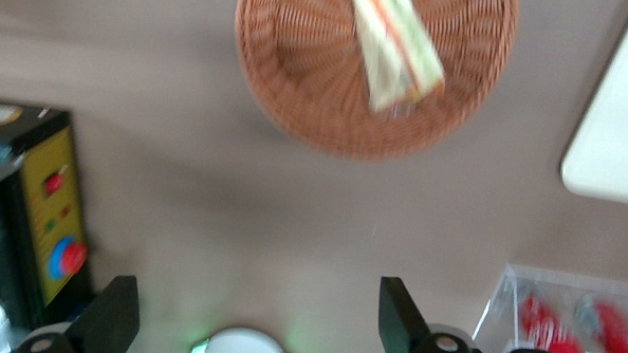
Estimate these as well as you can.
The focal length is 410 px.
Q1. Which side of the sandwich is its far side from the gripper, right or left, as the camera sees it?
A1. right

Q2. Suppose a check flags an error unless the sandwich sits left of the gripper from the camera's view. Would the check pass?
A2. no

